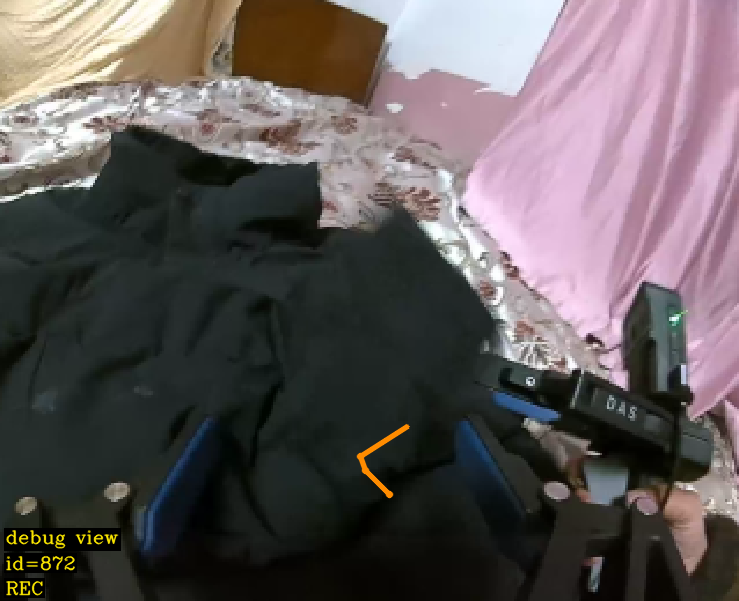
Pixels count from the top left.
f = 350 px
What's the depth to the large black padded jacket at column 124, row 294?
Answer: 0.210 metres
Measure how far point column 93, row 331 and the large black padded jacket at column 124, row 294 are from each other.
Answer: 0.042 metres
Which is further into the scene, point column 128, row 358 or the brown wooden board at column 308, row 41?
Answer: The brown wooden board at column 308, row 41
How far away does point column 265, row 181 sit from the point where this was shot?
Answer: 0.329 metres
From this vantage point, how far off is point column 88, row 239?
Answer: 0.217 metres
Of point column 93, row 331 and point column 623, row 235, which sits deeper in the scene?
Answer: Point column 623, row 235
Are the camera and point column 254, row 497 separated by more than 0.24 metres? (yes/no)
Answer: No
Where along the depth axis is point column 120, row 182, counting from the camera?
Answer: 0.247 metres
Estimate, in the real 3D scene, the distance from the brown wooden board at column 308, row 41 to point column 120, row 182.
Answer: 1.478 metres
